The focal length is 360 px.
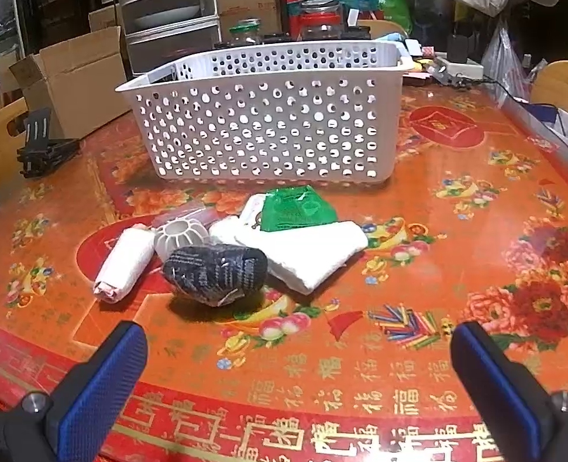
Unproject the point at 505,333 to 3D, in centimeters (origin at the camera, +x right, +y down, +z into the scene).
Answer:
(14.3, 6.8, 19.5)

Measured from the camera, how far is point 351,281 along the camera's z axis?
0.831ft

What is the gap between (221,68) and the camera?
0.485 metres

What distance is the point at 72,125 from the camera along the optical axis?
579mm

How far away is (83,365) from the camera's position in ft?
0.269

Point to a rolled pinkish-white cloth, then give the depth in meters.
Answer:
[124,263], 0.255 meters

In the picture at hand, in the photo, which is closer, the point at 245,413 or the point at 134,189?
the point at 245,413

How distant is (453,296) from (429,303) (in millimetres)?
19

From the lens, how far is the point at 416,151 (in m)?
0.411

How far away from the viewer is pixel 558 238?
0.254m

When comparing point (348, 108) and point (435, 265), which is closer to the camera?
point (435, 265)

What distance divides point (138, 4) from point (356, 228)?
0.760 meters

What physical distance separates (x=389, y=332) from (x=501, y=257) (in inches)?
4.78

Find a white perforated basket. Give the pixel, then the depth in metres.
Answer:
(268, 120), 0.314 metres

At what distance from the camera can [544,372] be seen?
0.539 feet

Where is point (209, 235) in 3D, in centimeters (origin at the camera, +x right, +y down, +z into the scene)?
(-5.9, 0.4, 27.9)

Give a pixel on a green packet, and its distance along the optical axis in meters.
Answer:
[297, 209], 0.308 meters

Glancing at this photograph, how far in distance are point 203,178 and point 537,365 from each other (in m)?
0.353

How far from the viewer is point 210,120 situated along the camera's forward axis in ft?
1.066

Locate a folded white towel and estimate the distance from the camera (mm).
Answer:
(303,249), 246 mm

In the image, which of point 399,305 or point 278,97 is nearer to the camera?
point 399,305
